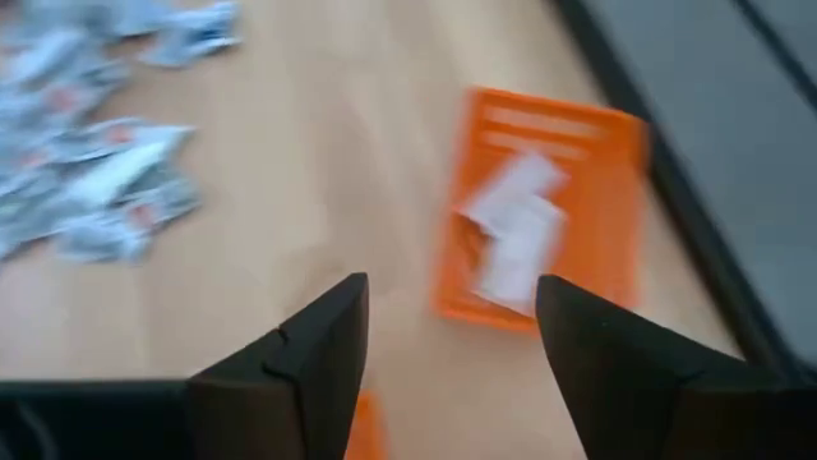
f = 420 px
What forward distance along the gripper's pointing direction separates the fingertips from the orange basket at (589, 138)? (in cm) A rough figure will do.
~20cm.
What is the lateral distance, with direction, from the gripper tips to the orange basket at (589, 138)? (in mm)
116mm right.
